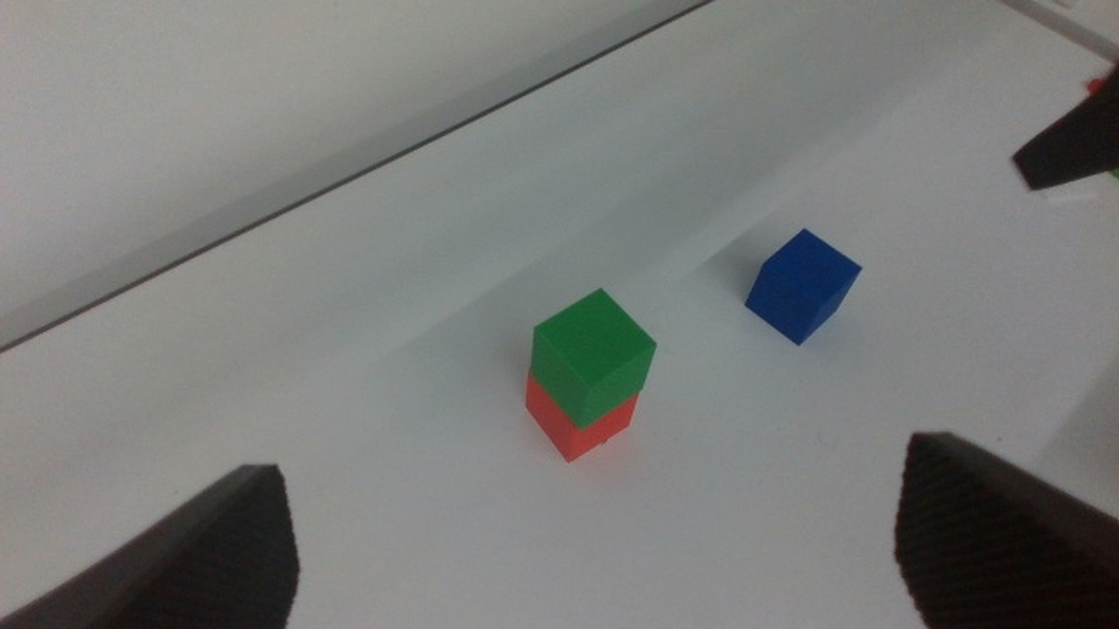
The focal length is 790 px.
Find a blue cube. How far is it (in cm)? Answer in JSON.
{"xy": [806, 278], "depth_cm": 54.1}
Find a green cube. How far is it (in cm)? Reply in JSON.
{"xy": [591, 348], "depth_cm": 43.7}
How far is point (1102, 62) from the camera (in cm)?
82.5
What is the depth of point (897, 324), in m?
0.591
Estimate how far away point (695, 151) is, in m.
0.702
